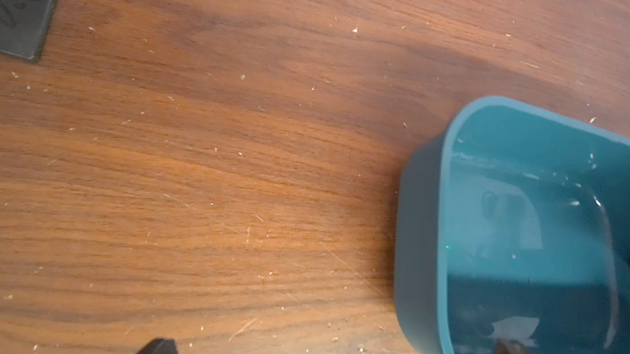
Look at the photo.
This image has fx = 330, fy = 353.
(1) Side offset from my fingertips to the teal storage box at (534, 199)?
Solution: Right 0.178 m
(2) What is the depth gap between the gripper fingertips and the teal storage box at (534, 199), along the approach direction only?
Solution: Around 0.181 m
